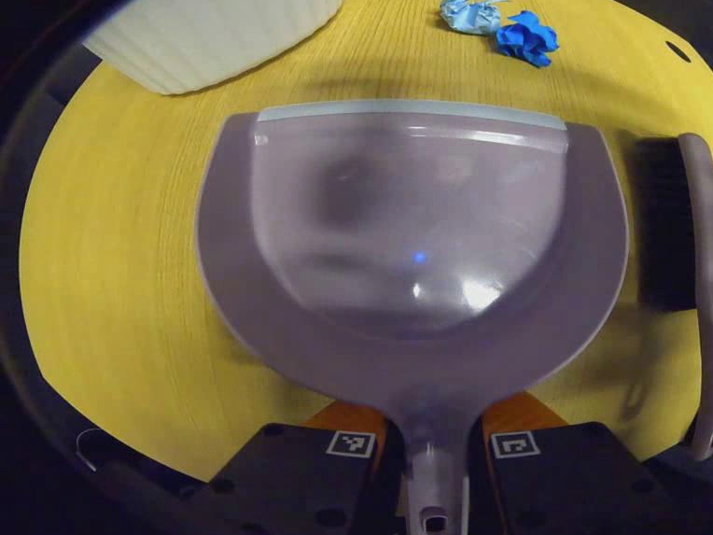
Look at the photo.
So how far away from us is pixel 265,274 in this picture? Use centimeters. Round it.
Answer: 16cm
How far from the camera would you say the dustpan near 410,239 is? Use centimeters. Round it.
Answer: 15cm
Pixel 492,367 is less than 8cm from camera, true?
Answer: No
